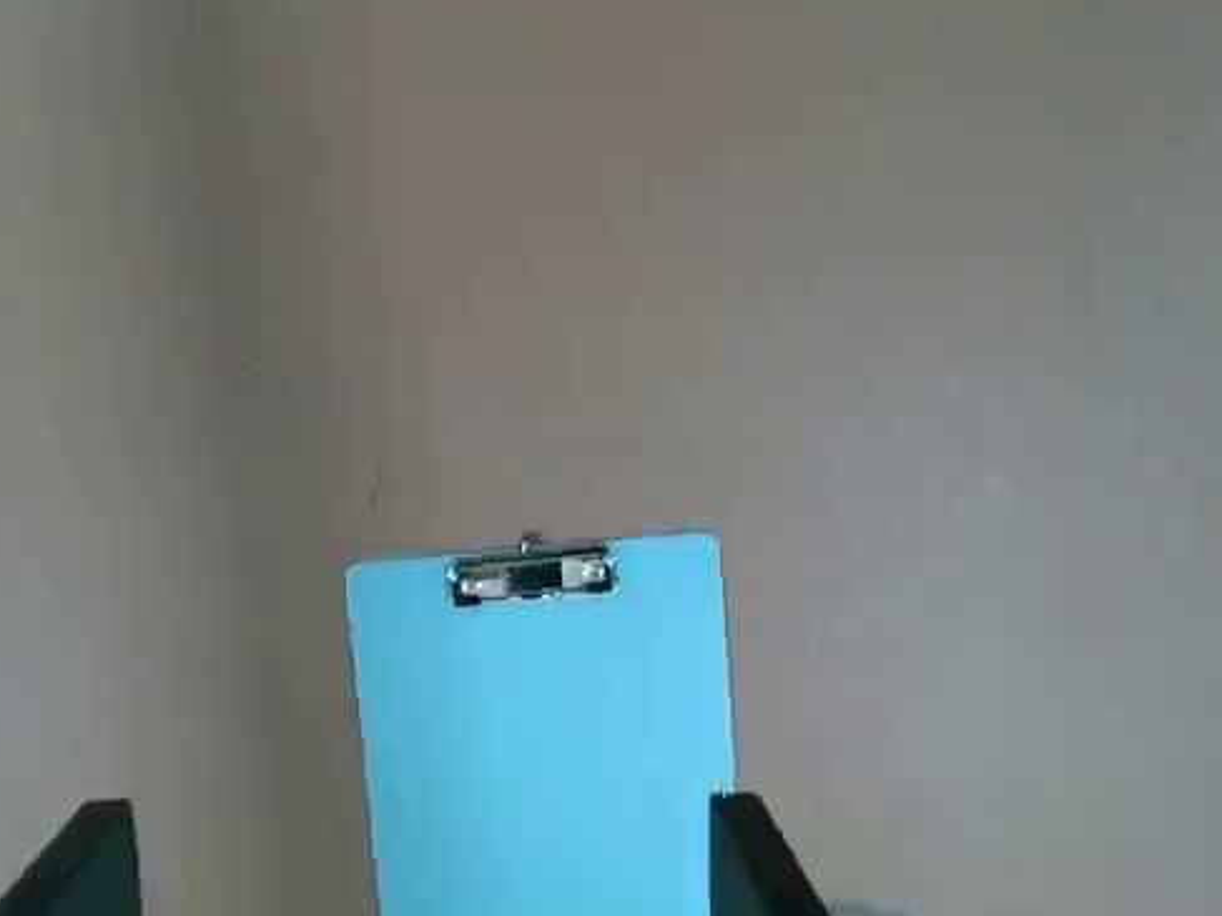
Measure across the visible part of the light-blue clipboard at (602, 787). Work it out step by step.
Physical size ~ 21.9 cm
Edge pixels: (371, 807), (733, 777)
Size in the image = sqrt((733 - 371)**2 + (807 - 777)**2) = 363 px
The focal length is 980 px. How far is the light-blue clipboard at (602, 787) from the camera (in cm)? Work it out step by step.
Distance from the camera = focal length * physical size / size in the image = 980 * 21.9 / 363 = 59.1 cm
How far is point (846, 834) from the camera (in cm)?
58.2
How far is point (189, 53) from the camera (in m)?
0.56
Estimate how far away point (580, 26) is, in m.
0.56
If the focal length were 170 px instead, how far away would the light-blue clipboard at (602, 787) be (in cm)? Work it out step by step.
Distance from the camera = focal length * physical size / size in the image = 170 * 21.9 / 363 = 10.3 cm
